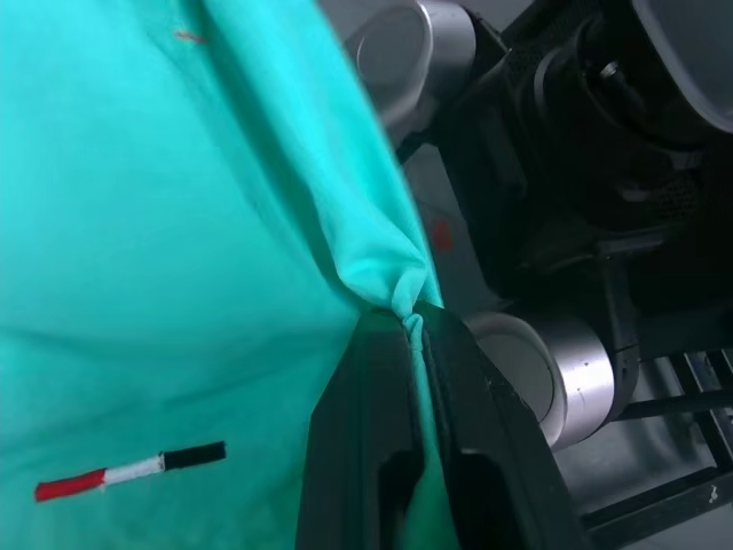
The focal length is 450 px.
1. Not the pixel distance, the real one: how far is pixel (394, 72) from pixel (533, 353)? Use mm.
238 mm
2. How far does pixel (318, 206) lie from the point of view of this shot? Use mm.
95 mm
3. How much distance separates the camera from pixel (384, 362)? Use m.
0.075 m
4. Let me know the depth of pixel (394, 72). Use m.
0.355 m
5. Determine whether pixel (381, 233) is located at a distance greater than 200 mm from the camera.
No
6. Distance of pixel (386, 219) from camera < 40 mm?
No
